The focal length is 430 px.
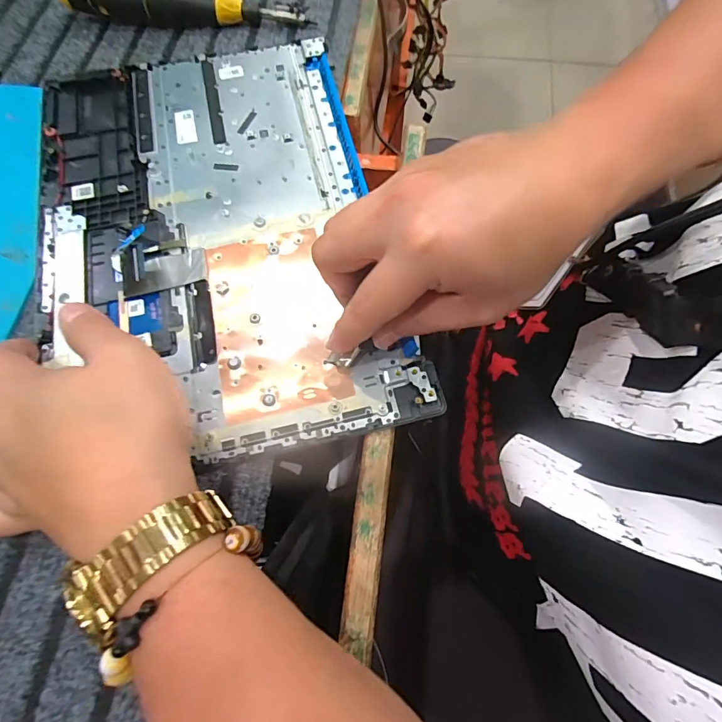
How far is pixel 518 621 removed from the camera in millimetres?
369

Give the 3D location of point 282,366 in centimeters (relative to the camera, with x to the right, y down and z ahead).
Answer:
(-5.0, 0.4, 27.2)

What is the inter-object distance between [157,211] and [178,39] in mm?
204

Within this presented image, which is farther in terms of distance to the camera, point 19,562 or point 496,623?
point 496,623

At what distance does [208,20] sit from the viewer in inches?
15.67

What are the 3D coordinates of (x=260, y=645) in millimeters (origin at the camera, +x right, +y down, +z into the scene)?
(-36, 102, 155)

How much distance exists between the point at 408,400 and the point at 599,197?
0.145m

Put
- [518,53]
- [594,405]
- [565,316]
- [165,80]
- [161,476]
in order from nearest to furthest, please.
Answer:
[161,476], [594,405], [565,316], [165,80], [518,53]

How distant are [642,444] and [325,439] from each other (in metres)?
0.166

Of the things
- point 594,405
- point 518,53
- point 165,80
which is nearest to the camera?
point 594,405

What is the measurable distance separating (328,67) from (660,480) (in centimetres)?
38.5

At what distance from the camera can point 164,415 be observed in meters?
0.198

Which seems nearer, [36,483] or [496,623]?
[36,483]

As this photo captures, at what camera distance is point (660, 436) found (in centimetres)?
20.8

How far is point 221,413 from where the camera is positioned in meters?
0.263

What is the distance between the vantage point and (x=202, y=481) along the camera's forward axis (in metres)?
0.252

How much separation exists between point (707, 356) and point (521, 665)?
293 mm

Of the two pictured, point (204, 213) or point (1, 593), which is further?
point (204, 213)

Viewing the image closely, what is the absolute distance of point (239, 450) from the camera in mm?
255

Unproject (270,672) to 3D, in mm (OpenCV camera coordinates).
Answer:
(-32, 108, 150)

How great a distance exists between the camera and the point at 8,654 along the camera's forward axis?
8.74 inches

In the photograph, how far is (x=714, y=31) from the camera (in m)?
0.217
